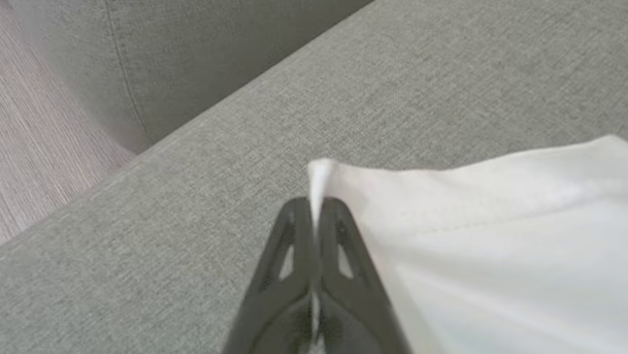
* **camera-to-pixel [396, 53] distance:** 19.7 centimeters.
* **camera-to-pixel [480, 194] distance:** 15.4 centimeters.
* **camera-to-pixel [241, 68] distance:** 35.2 centimeters.
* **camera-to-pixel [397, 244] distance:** 14.5 centimeters.
